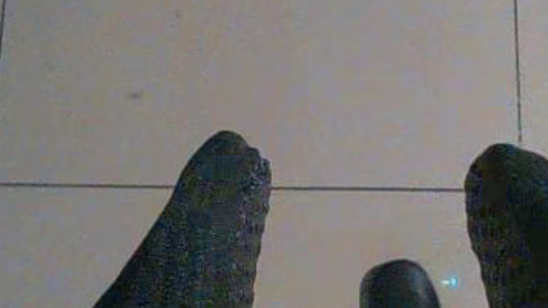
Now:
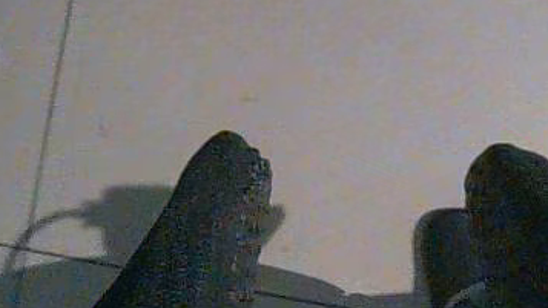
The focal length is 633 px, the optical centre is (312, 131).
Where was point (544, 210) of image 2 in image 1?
on the gripper
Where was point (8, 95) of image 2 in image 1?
out of view
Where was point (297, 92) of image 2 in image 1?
[222, 2]
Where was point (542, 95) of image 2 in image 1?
out of view
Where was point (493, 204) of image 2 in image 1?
on the gripper
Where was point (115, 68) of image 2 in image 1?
[55, 8]
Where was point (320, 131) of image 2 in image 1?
[247, 32]
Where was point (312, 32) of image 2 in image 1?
out of view
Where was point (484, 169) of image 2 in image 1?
on the gripper
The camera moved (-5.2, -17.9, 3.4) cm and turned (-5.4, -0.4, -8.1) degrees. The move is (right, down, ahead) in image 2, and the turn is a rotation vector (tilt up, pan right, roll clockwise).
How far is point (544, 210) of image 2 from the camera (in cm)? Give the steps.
In image 1: it moves with the camera, so can't triangulate
Depth: about 7.9 cm
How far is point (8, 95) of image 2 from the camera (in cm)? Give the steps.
In image 1: out of view, so can't triangulate
Depth: about 67.2 cm
